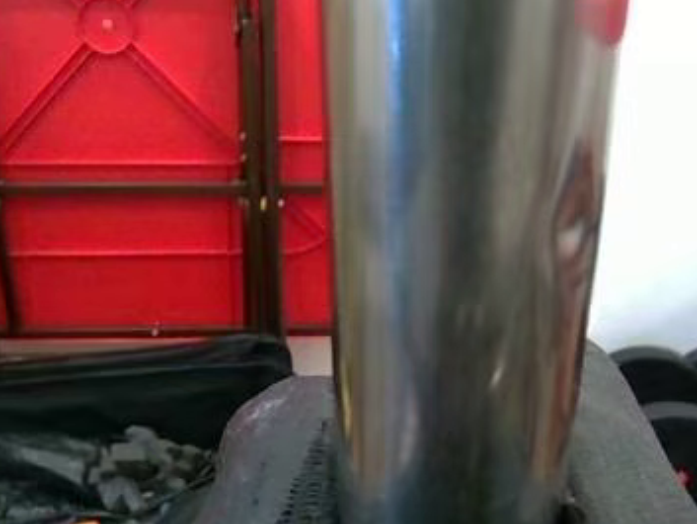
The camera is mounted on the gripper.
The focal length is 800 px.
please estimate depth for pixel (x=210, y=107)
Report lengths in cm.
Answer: Around 103.9 centimeters.
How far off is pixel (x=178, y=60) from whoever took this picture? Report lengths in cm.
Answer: Around 101.6 centimeters.
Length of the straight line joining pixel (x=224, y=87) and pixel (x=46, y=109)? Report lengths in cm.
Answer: Around 22.5 centimeters.
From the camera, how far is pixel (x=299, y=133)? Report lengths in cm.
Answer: Around 106.3 centimeters.
